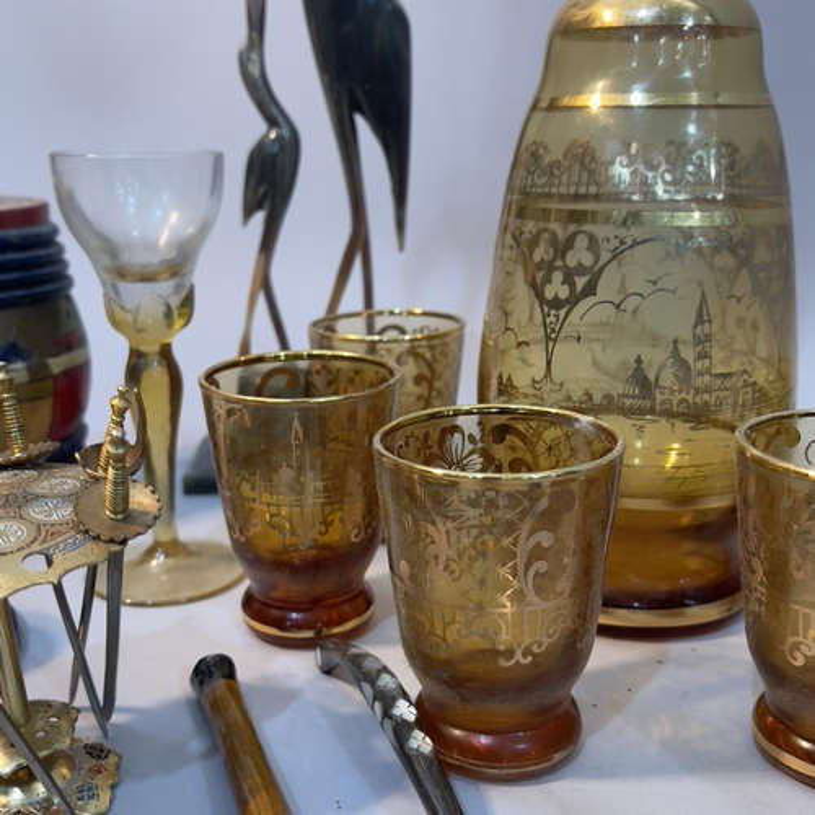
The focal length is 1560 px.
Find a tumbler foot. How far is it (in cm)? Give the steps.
Pixel: (506, 745)
Edge pixels: (436, 748), (577, 744)
Apparent size = sqrt((577 - 436)**2 + (748 - 744)**2) = 141 px
Actual size ~ 3.3 cm
Distance from the camera = focal length * actual size / apparent size = 1560 * 3.3 / 141 = 36.5 cm
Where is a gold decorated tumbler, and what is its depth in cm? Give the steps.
Pixel: (497, 572)
Edge pixels: (494, 406), (501, 778)
Apparent size = sqrt((501 - 494)**2 + (778 - 406)**2) = 372 px
Actual size ~ 8.4 cm
Distance from the camera = focal length * actual size / apparent size = 1560 * 8.4 / 372 = 35.2 cm
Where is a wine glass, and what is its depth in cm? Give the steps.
Pixel: (149, 313)
Edge pixels: (132, 154), (181, 600)
Apparent size = sqrt((181 - 132)**2 + (600 - 154)**2) = 449 px
Actual size ~ 13.2 cm
Distance from the camera = focal length * actual size / apparent size = 1560 * 13.2 / 449 = 45.9 cm
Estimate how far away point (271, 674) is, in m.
0.407
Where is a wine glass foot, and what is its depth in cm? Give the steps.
Pixel: (175, 572)
Edge pixels: (96, 584), (240, 566)
Apparent size = sqrt((240 - 96)**2 + (584 - 566)**2) = 145 px
Actual size ~ 4.3 cm
Distance from the camera = focal length * actual size / apparent size = 1560 * 4.3 / 145 = 46.3 cm
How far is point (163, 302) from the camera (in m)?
0.458
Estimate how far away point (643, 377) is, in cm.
40.3
